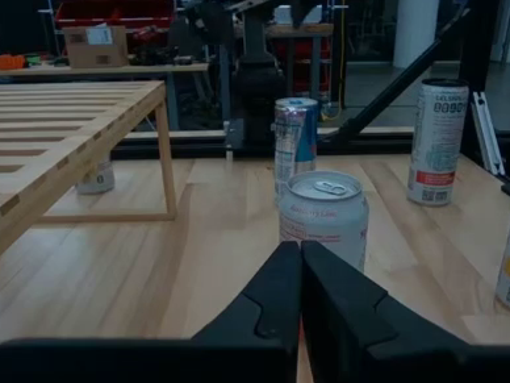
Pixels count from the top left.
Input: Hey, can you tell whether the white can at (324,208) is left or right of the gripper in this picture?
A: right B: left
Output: A: right
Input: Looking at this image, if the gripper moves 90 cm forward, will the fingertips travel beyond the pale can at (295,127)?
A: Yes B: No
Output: A: Yes
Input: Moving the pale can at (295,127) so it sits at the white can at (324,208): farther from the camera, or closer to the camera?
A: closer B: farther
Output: A: closer
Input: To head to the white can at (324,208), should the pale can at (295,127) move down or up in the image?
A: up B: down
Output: B: down
